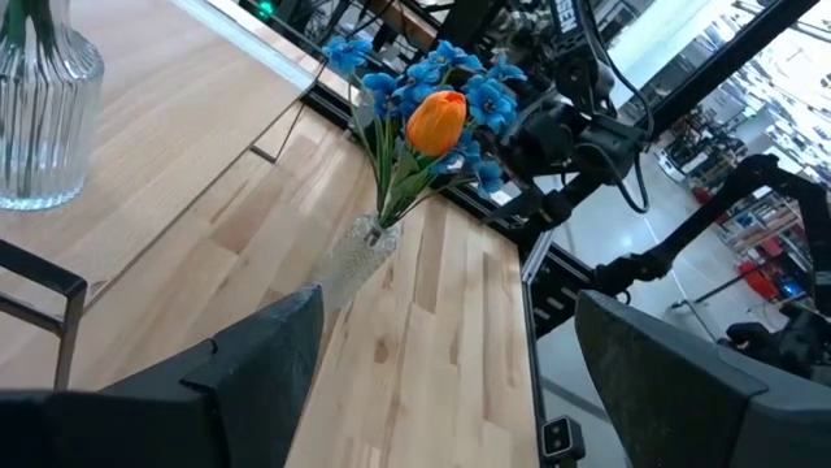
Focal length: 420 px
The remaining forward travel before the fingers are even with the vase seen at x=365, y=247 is 13 inches.
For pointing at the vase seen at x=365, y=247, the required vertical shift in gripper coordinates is down.
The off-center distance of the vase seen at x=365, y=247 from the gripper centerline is 3 inches left.
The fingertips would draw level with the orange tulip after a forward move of 7 inches.
